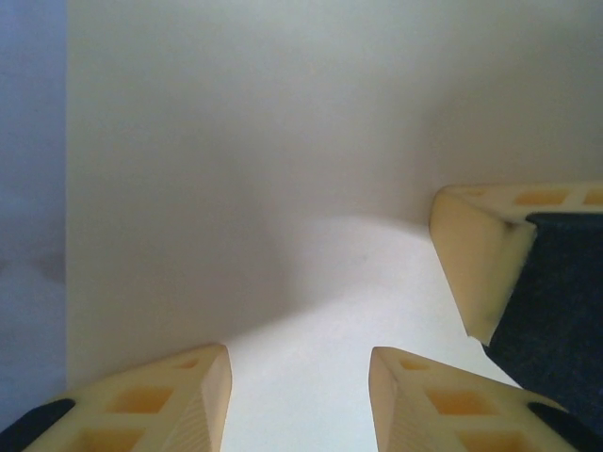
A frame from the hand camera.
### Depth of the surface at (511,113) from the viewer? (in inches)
5.3

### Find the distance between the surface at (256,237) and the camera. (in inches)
3.6

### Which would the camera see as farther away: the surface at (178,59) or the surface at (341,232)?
surface at (341,232)

